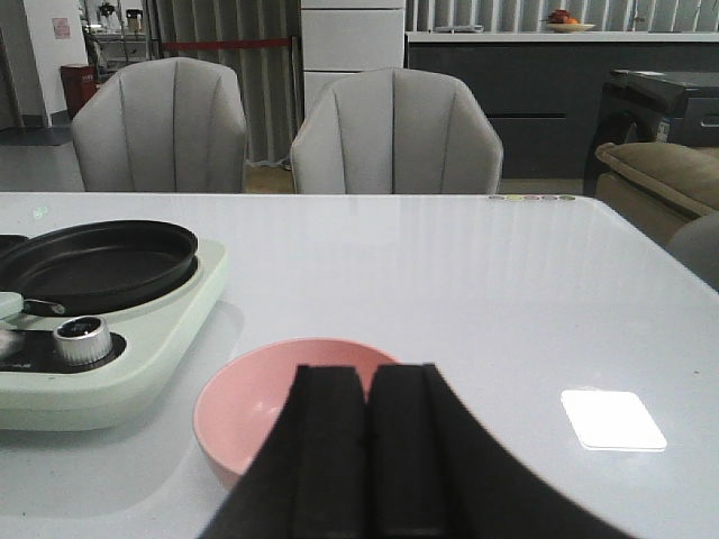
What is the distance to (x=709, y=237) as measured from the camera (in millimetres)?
685

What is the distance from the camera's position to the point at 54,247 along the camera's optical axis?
52.6 cm

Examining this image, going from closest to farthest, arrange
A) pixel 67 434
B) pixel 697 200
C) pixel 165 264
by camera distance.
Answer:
1. pixel 67 434
2. pixel 165 264
3. pixel 697 200

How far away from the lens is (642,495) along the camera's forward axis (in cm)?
34.1

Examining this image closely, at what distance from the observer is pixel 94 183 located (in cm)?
155.7

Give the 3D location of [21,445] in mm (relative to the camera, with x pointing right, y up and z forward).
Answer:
(-227, -128, 378)

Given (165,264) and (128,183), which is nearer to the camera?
(165,264)

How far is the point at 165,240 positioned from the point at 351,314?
197mm

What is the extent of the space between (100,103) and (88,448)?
54.55 inches

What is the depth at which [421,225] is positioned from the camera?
0.788 meters

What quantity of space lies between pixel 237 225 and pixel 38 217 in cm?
29.7

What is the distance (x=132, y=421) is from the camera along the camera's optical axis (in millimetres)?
402

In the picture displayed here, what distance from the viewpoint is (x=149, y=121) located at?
1600mm

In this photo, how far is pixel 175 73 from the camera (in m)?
1.602

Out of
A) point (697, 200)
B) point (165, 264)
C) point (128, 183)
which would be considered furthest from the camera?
point (128, 183)

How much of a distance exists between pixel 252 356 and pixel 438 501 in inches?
12.17

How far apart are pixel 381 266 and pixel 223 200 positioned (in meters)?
0.354

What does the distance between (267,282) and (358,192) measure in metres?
0.764

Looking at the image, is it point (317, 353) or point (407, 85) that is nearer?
point (317, 353)

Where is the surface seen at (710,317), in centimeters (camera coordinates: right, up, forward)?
(34.5, -5.9, 54.3)

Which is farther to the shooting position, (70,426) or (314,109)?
(314,109)

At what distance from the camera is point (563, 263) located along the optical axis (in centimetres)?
66.5

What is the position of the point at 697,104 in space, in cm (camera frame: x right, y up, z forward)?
(100.9, 44.8, 165.1)
